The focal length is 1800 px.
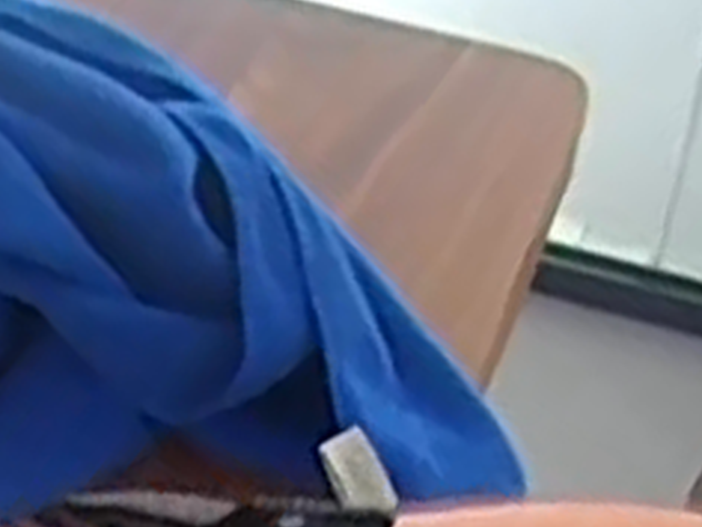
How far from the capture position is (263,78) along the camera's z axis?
676 mm

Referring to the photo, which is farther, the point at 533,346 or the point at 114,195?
the point at 533,346

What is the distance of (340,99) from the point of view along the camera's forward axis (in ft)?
2.208

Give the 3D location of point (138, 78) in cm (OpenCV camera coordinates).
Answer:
(-6.1, -5.3, 51.6)

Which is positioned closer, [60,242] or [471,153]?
[60,242]

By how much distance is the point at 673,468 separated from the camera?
1.749 meters

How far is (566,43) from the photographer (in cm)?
202.1

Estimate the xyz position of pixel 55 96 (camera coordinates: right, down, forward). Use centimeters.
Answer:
(-8.2, -4.6, 50.2)

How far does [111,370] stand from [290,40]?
0.216m

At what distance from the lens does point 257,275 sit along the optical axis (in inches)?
20.04

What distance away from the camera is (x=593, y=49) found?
6.521 feet

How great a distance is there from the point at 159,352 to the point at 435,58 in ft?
0.743

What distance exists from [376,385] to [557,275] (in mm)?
1121

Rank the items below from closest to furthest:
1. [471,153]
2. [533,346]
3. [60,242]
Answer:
1. [60,242]
2. [471,153]
3. [533,346]

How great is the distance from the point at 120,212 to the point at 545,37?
1633mm

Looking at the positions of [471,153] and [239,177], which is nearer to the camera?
[239,177]

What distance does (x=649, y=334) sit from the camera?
64.29 inches

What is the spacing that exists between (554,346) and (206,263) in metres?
1.207

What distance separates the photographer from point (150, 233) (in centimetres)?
49.9

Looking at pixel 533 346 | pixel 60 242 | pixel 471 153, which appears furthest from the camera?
pixel 533 346

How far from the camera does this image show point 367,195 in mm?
669

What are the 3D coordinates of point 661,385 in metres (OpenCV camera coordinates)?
(0.286, 0.113, 1.672)

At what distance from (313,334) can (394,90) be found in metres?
0.185
